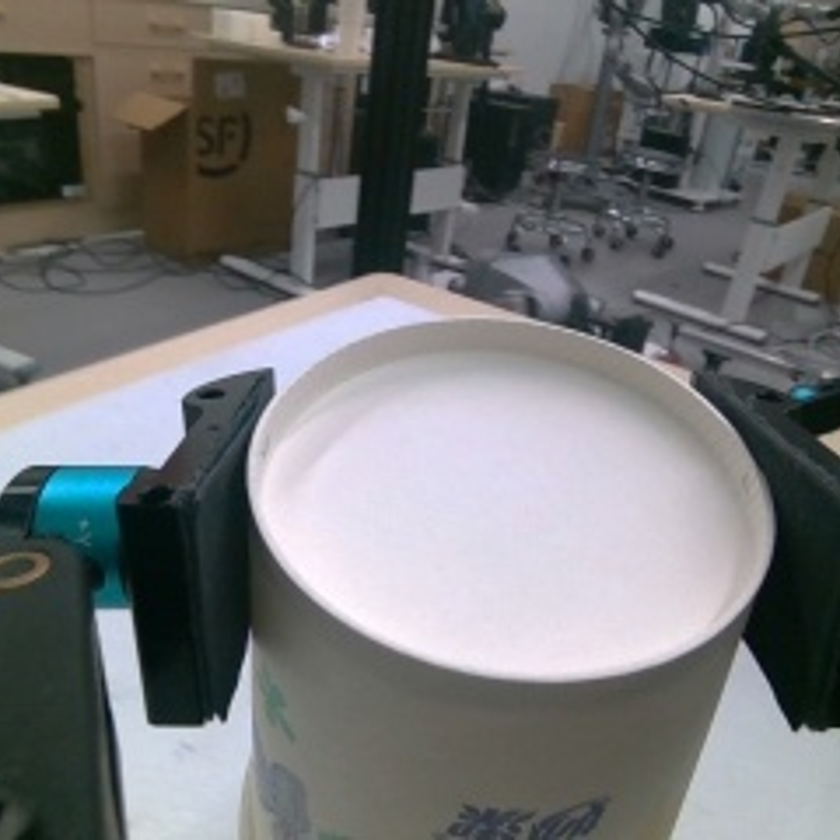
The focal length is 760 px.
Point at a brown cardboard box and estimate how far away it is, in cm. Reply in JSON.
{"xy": [215, 138], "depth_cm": 251.8}
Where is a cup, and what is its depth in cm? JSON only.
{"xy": [512, 516], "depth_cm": 8.8}
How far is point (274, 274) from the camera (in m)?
2.55
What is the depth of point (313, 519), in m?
0.09
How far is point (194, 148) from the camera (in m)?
2.48
